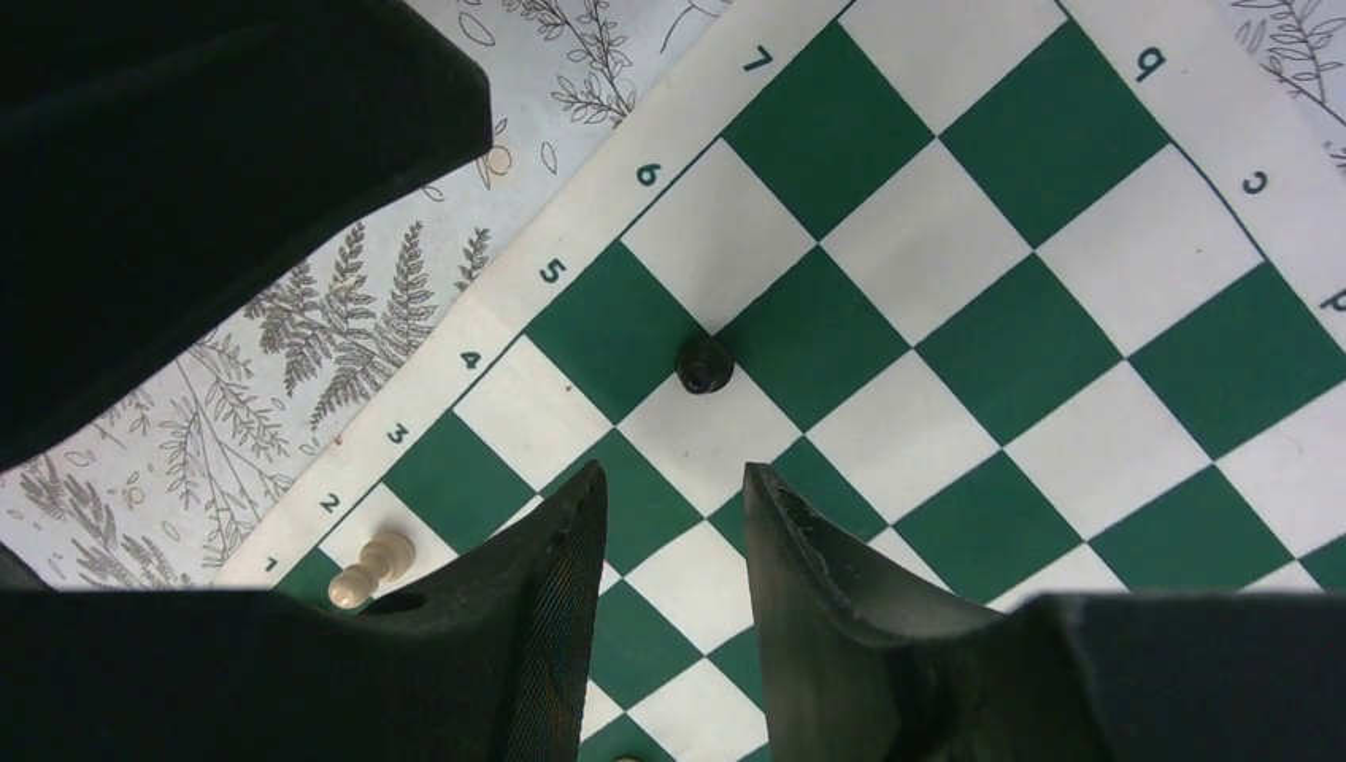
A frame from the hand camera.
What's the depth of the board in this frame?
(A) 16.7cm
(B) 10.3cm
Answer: A
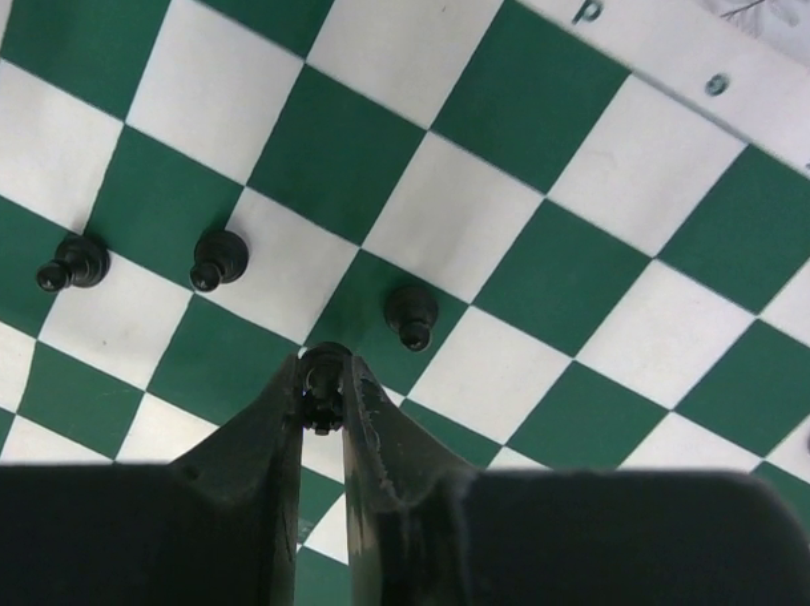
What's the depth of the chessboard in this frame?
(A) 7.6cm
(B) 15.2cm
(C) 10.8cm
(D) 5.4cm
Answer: B
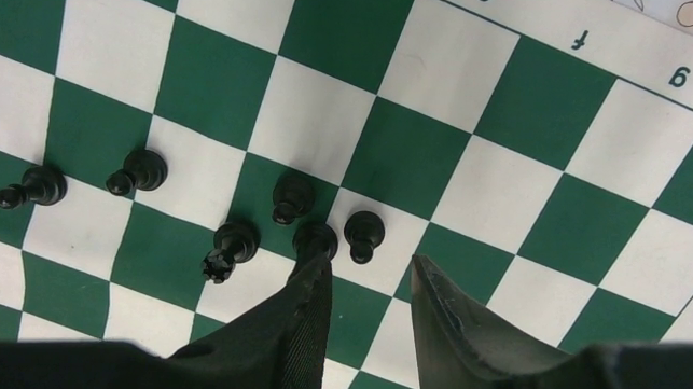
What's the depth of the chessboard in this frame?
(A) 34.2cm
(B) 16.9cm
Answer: B
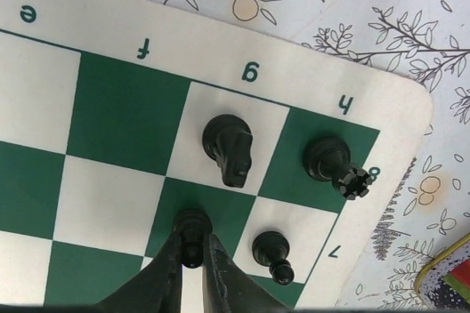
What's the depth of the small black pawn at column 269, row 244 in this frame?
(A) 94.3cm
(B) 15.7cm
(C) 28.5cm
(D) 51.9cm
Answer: B
